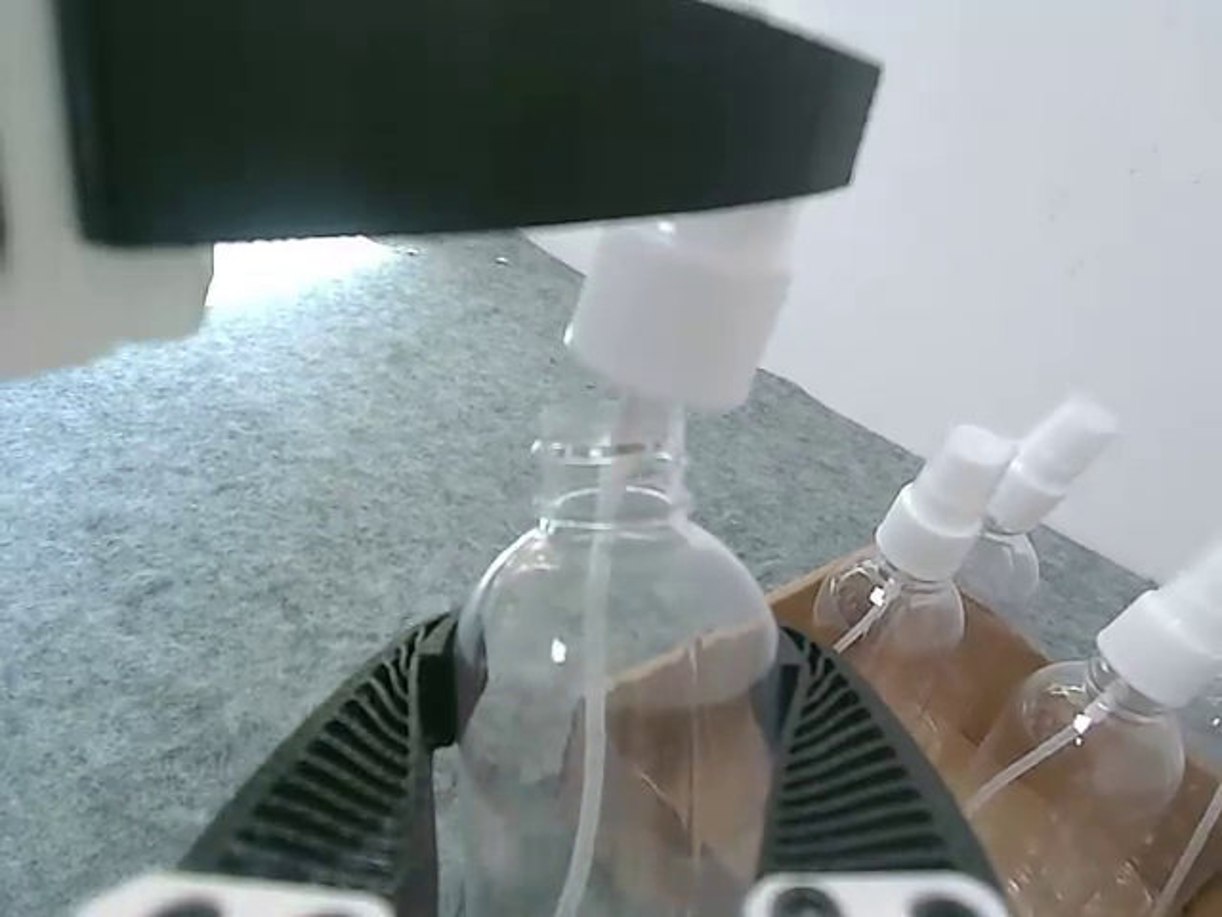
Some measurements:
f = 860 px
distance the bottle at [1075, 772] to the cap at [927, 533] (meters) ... 0.071
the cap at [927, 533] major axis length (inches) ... 1.8
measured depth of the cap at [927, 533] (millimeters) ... 234
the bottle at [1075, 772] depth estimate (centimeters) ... 22.3
